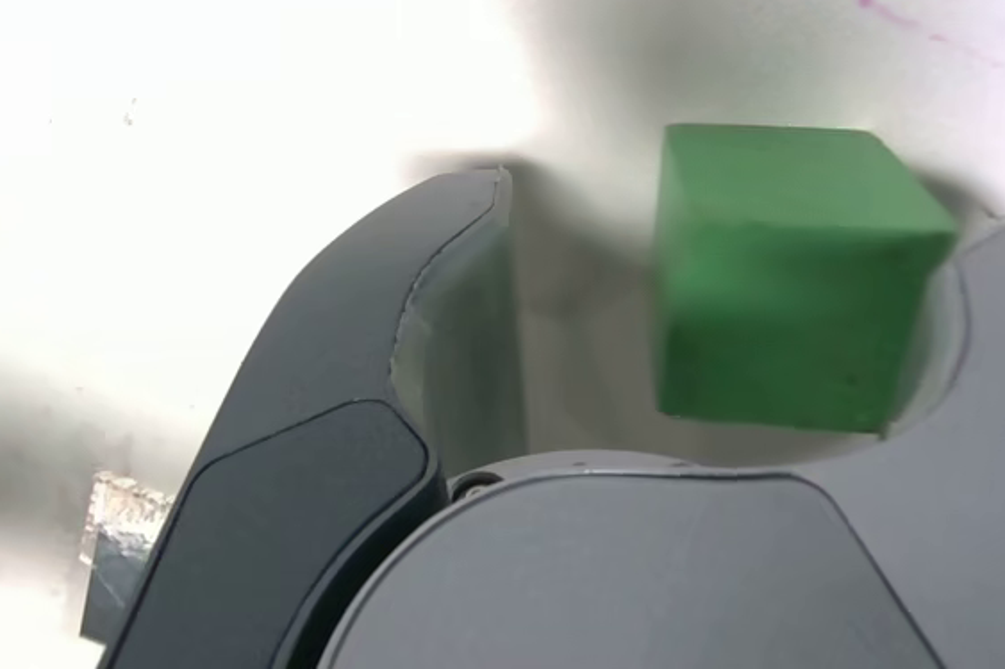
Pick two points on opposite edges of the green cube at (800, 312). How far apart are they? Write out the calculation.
Actual size: about 5.6 cm
Edges: (792, 429), (815, 129)
Size in pixels = sqrt((815 - 792)^2 + (429 - 129)^2) = 301 px
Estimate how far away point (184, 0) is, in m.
0.142
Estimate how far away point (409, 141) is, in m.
0.149
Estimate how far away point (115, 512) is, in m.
0.234
